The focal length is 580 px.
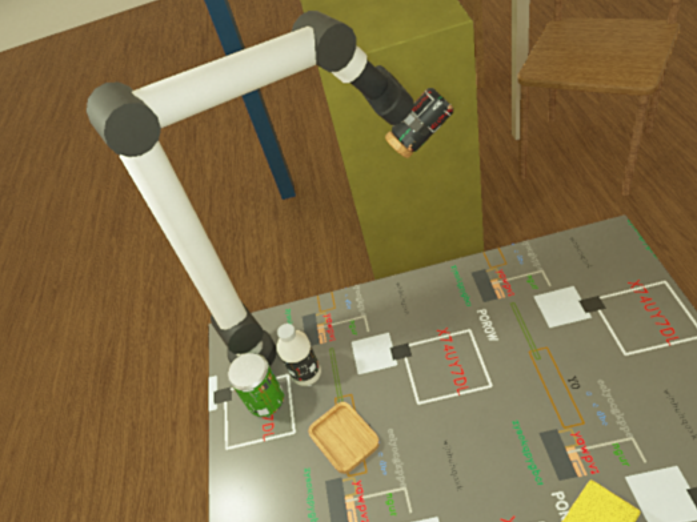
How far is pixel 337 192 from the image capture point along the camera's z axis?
2.599 meters

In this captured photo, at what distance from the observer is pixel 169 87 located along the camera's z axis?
29.34 inches

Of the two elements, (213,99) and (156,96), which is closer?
(156,96)

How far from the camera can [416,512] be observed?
0.883 metres

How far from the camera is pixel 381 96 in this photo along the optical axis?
968 millimetres

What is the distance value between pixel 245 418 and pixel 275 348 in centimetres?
14.9

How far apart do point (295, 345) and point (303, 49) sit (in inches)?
18.86

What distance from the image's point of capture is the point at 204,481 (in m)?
1.800

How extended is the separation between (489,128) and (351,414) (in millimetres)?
1975

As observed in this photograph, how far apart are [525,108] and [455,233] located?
0.544 m

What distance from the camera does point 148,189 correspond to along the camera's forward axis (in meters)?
0.786

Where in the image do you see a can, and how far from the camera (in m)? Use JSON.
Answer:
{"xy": [256, 384], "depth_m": 0.966}

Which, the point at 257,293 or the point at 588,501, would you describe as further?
the point at 257,293

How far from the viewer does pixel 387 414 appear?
1.000m

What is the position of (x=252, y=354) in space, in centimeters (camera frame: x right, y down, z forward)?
(-17.0, 16.6, 100.5)

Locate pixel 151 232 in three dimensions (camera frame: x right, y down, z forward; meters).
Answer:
(-0.938, -0.136, 2.693)

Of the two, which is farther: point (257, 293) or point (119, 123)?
point (257, 293)

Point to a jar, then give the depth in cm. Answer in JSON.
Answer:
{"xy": [427, 113], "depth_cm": 101.5}

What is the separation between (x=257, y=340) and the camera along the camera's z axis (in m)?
1.058

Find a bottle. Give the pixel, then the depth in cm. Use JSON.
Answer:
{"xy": [297, 356], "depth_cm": 100.1}
